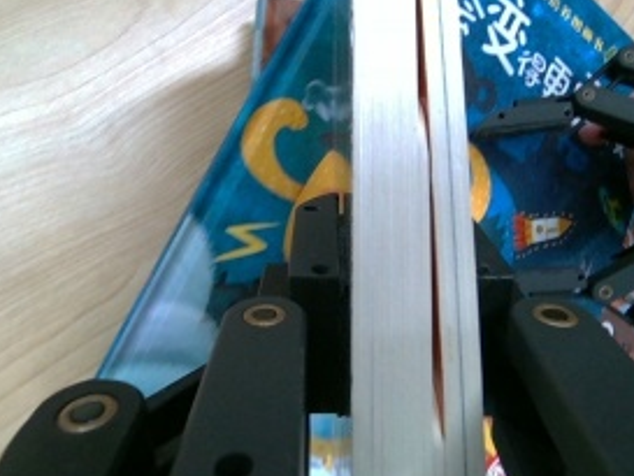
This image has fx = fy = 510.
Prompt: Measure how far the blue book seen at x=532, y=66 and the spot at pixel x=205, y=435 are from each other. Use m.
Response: 0.261 m.

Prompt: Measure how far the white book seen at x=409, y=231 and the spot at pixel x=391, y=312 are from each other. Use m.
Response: 0.013 m.

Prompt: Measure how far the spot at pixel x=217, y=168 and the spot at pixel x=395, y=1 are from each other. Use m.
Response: 0.117 m.

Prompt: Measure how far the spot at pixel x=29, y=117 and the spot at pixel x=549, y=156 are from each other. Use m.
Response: 0.239 m.

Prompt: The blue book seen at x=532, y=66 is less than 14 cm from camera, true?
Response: No.

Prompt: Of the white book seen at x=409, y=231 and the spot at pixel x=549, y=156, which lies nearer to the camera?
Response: The white book seen at x=409, y=231.

